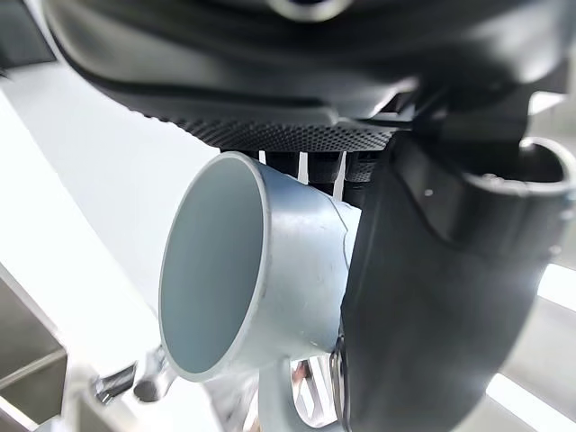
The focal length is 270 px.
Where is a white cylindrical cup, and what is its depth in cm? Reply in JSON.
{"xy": [263, 283], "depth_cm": 6.7}
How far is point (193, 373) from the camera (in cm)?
8.7
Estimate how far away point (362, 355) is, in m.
0.06
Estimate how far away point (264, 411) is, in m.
0.08
